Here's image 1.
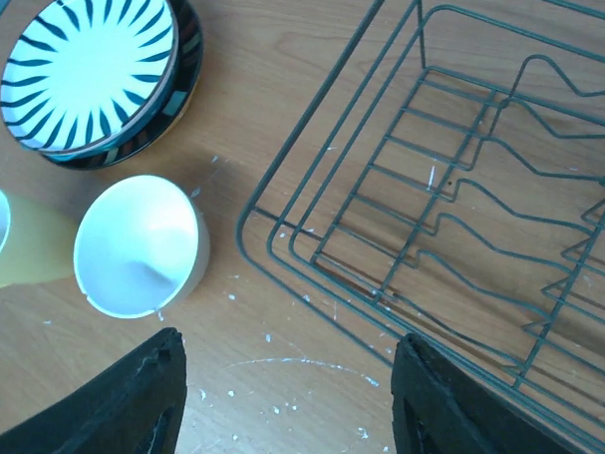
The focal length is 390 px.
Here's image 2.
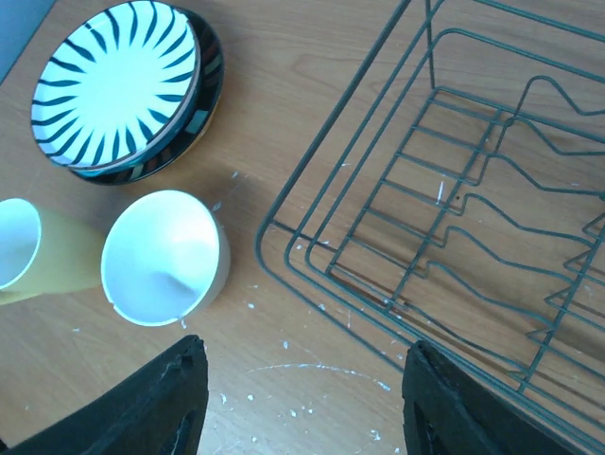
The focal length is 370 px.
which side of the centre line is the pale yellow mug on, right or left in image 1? left
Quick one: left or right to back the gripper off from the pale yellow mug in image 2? right
